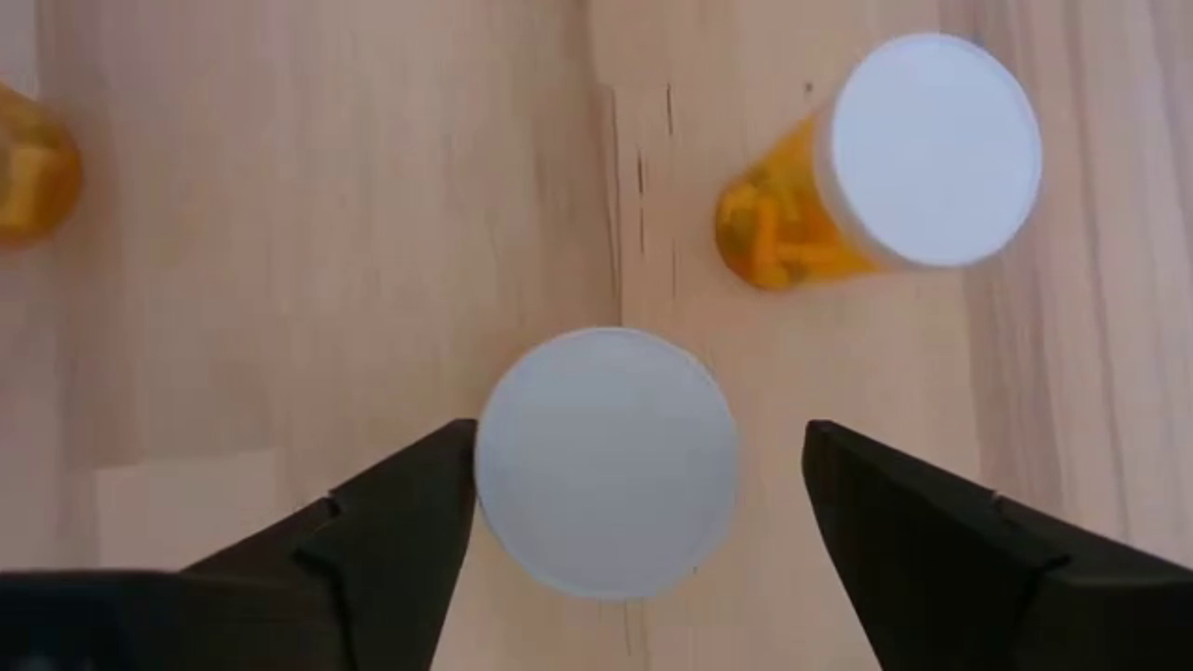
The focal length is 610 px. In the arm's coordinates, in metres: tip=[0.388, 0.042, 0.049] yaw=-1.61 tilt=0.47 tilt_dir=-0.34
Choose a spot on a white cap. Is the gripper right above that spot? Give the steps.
White cap: at (606, 437)
Spot straight below the gripper: (652, 440)
Gap right in the picture ≈ -0.010 m
Gap up in the picture ≈ 0.002 m
Picture right, in the arm's axes = (cos(yaw), sin(yaw)) = (cos(-1.61), sin(-1.61)) = (-0.039, -0.999)
Picture up, in the arm's axes = (-sin(yaw), cos(yaw)) = (0.999, -0.039)
Move = gap right × picture right + gap up × picture up = -0.010 × (-0.039, -0.999) + 0.002 × (0.999, -0.039) = (0.002, 0.010) m
Goal = tip + move = (0.388, 0.042) + (0.002, 0.010) = (0.390, 0.052) m
Length of the move = √(0.002² + 0.010²) = 0.010 m
Lined up (within 0.02 m)? 0.010 < 0.02, so yes
